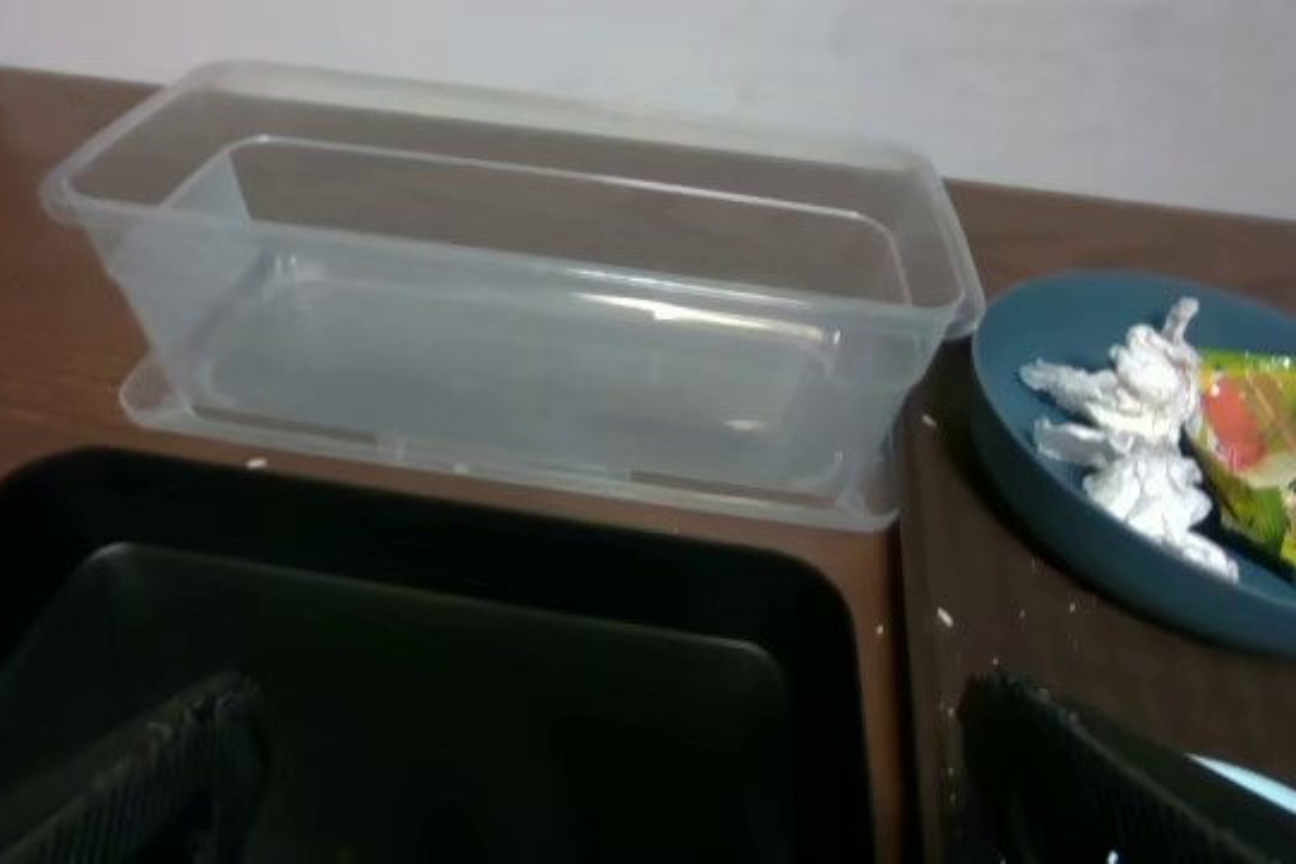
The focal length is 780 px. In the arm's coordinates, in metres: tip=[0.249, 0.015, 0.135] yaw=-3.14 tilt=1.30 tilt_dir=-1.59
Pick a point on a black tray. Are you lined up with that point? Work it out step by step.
Black tray: pixel (565, 692)
Going straight down, the gripper lands: below the picture
Offset right in the picture ≈ -0.001 m
Offset up in the picture ≈ 0.082 m
Picture right, in the arm's axes = (cos(yaw), sin(yaw)) = (cos(-3.14), sin(-3.14)) = (-1.000, -0.002)
Picture up, in the arm's axes = (-sin(yaw), cos(yaw)) = (0.002, -1.000)
Move = offset right × picture right + offset up × picture up = -0.001 × (-1.000, -0.002) + 0.082 × (0.002, -1.000) = (0.001, -0.082) m
Target = tip + move = (0.249, 0.015) + (0.001, -0.082) = (0.250, -0.067) m
Distance to move = √(0.001² + (-0.082)²) = 0.082 m
Lined up (within 0.02 m)? 0.082 ≥ 0.02, so no
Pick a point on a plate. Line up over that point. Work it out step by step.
Plate: pixel (1062, 315)
Going straight down, the gripper lands: below the picture
Offset right in the picture ≈ 0.227 m
Offset up in the picture ≈ 0.272 m
Picture right, in the arm's axes = (cos(yaw), sin(yaw)) = (cos(-3.14), sin(-3.14)) = (-1.000, -0.002)
Picture up, in the arm's axes = (-sin(yaw), cos(yaw)) = (0.002, -1.000)
Move = offset right × picture right + offset up × picture up = 0.227 × (-1.000, -0.002) + 0.272 × (0.002, -1.000) = (-0.226, -0.272) m
Target = tip + move = (0.249, 0.015) + (-0.226, -0.272) = (0.023, -0.257) m
Distance to move = √((-0.226)² + (-0.272)²) = 0.354 m
Lined up to begin with (within 0.02 m)? 0.354 ≥ 0.02, so no
